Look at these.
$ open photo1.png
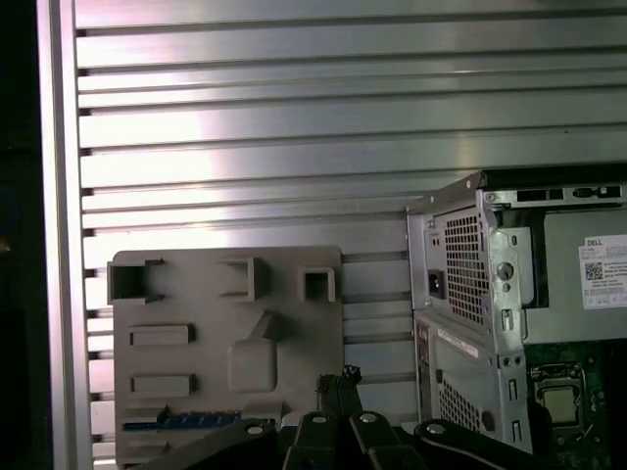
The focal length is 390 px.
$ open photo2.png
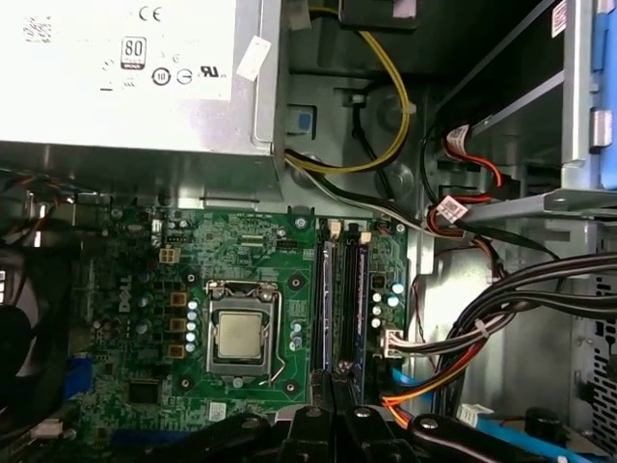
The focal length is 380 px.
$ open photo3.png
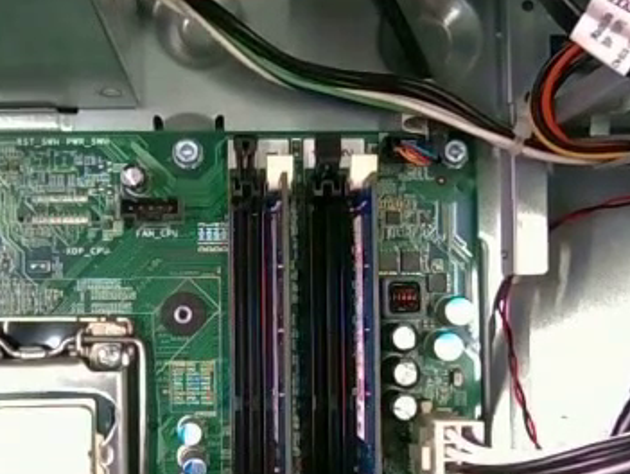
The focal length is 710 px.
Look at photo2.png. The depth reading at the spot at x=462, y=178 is 289 mm.
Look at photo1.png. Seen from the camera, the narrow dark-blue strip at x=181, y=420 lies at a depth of 351 mm.
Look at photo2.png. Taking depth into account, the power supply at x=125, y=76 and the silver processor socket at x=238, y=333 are 184 mm apart.
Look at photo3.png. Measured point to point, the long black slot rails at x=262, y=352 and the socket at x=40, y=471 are 66 mm apart.
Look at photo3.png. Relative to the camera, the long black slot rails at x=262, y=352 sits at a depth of 185 mm.
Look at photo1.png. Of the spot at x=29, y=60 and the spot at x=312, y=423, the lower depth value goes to the spot at x=312, y=423.
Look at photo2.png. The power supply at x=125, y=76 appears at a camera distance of 135 mm.
